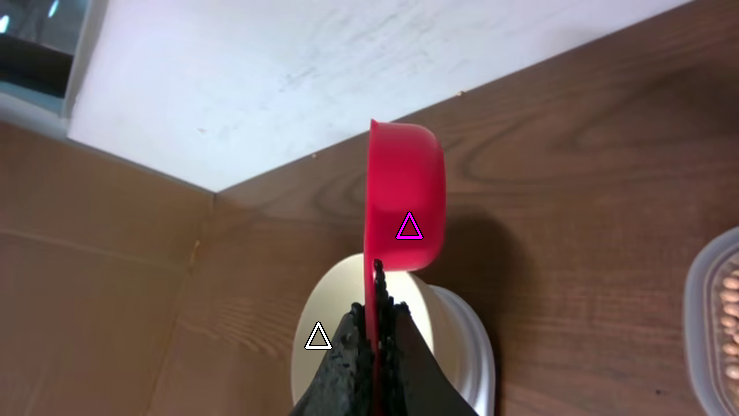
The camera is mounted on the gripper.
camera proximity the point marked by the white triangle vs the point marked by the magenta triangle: The point marked by the magenta triangle
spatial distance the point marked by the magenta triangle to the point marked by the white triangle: 30.1 centimetres
